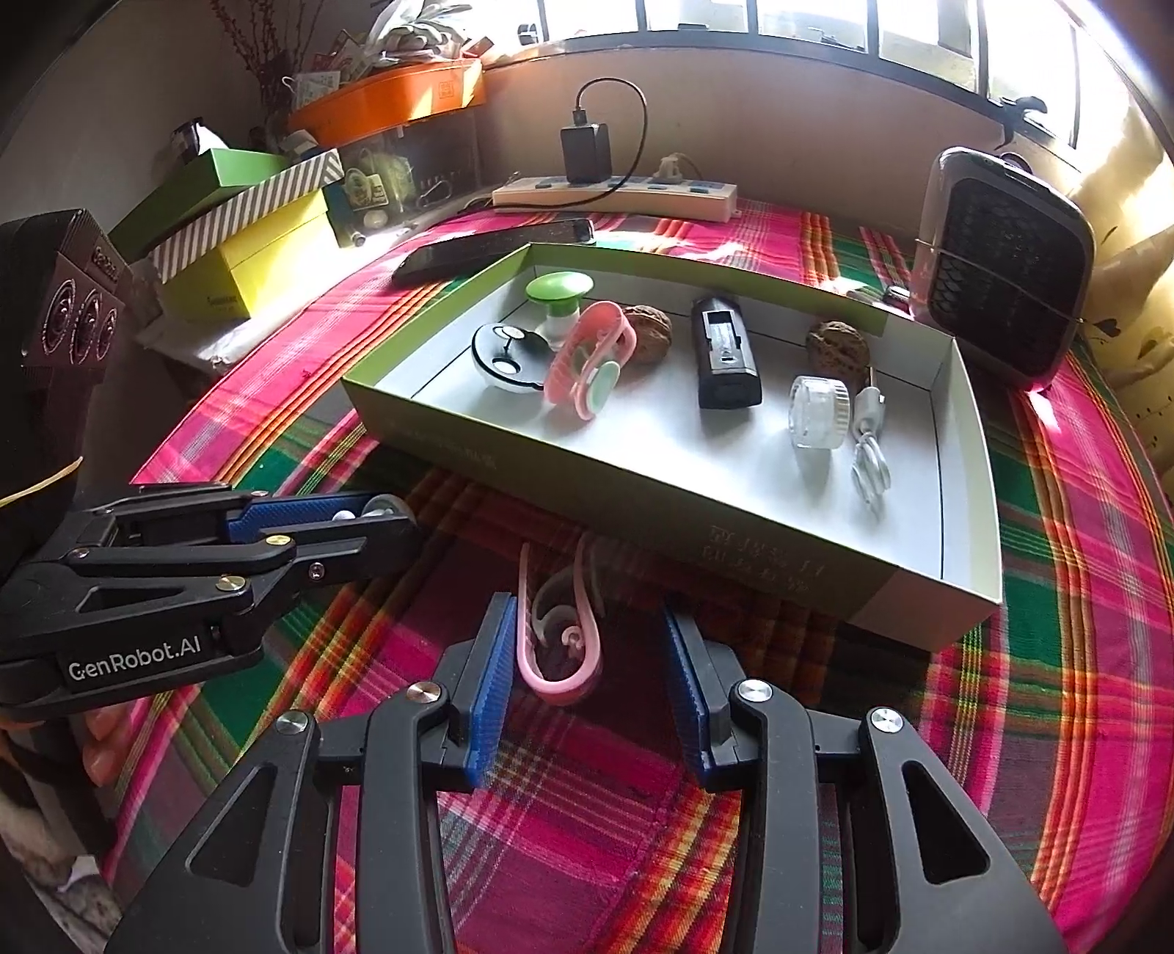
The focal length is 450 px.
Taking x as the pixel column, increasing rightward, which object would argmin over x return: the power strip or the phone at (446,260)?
The phone
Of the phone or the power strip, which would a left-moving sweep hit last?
The phone
